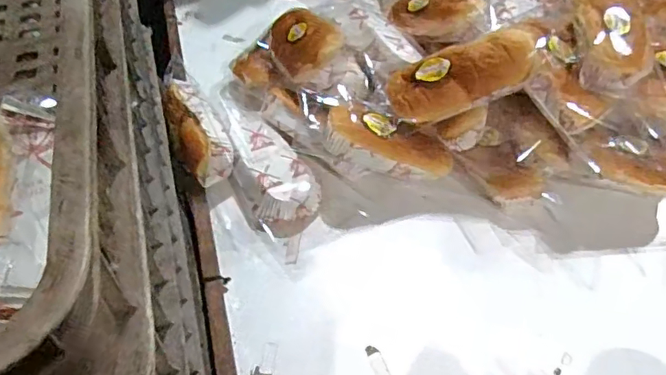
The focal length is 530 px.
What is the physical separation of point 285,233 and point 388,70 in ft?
0.73

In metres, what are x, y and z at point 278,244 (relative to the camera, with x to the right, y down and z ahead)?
(-0.059, 0.061, 0.567)

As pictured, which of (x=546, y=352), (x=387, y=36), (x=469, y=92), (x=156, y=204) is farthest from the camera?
(x=387, y=36)

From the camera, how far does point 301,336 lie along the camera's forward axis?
50.2 cm

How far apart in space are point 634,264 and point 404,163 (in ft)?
0.86

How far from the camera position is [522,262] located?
1.811 ft

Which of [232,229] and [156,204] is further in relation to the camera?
[232,229]

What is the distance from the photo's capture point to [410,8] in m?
0.68

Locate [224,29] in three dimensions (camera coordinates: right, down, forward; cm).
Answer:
(-16.7, -24.3, 81.6)

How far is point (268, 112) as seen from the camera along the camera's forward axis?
0.62 meters

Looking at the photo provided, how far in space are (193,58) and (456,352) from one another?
0.53 meters

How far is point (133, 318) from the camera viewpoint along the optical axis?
254 mm

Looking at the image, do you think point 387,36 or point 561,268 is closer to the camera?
point 561,268

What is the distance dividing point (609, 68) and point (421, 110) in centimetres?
18.7

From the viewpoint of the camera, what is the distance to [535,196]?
22.66 inches

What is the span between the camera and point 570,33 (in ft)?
1.90

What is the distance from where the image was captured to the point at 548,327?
0.51 m

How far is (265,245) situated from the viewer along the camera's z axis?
1.864 ft

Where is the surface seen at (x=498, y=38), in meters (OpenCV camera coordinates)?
(0.169, -0.153, 0.540)

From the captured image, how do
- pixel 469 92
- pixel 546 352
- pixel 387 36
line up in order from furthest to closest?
pixel 387 36 → pixel 469 92 → pixel 546 352

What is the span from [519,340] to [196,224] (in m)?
0.34

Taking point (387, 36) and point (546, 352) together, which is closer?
point (546, 352)

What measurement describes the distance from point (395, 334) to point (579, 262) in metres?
0.21
